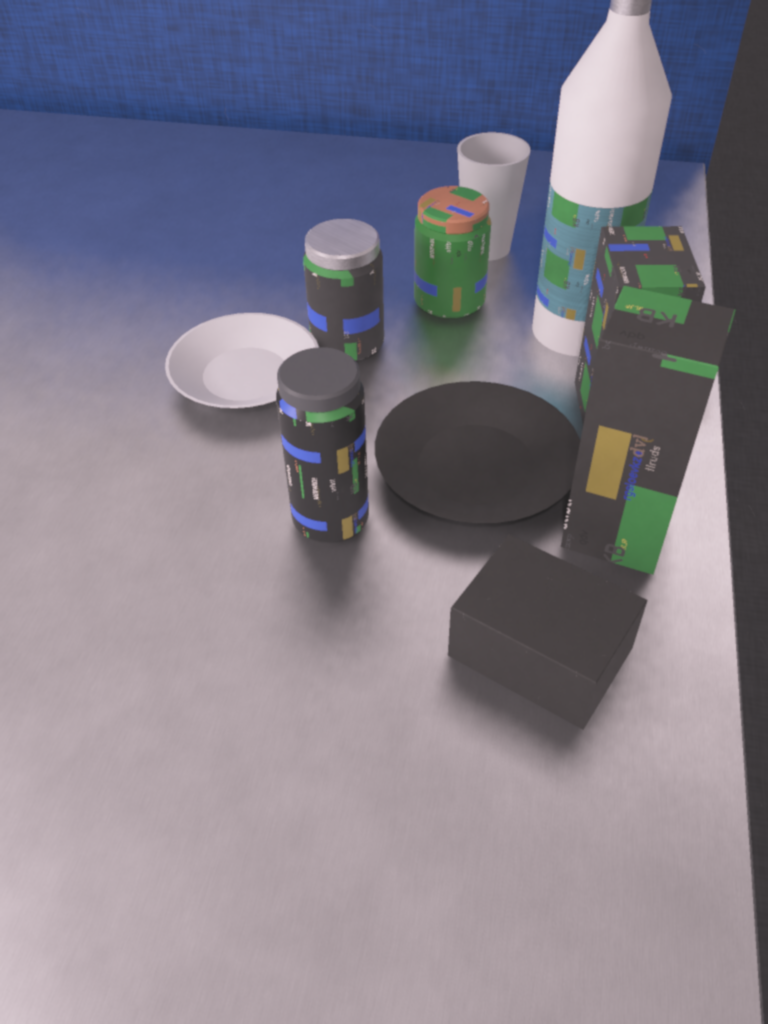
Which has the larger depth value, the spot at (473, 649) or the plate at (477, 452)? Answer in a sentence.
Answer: Of the two, the spot at (473, 649) and the plate at (477, 452), the farther is the plate at (477, 452).
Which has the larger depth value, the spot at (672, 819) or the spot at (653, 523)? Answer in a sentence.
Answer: Of the two, the spot at (672, 819) and the spot at (653, 523), the farther is the spot at (653, 523).
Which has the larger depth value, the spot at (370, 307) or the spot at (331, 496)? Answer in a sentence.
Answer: Of the two, the spot at (370, 307) and the spot at (331, 496), the farther is the spot at (370, 307).
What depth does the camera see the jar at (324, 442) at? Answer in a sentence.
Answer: The range from the camera to the jar at (324, 442) is 0.65 metres.
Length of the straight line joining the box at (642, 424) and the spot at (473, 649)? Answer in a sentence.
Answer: Between the box at (642, 424) and the spot at (473, 649), the distance is 0.19 metres.
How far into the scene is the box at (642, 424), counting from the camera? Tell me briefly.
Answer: The box at (642, 424) is at a depth of 0.61 metres.
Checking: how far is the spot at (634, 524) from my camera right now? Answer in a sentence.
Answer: From where the picture was taken, the spot at (634, 524) is about 0.67 metres away.
